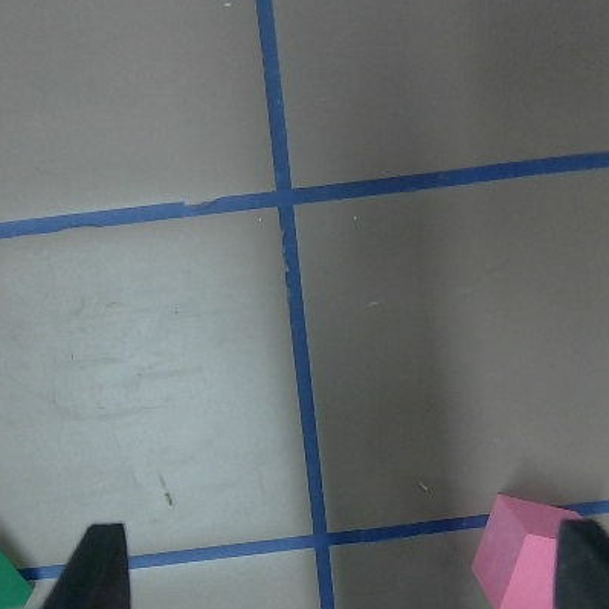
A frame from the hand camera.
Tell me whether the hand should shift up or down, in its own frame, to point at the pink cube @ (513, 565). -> down
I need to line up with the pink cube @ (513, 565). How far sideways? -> right 12.3 centimetres
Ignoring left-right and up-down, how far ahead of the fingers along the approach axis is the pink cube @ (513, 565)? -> about 26.7 centimetres
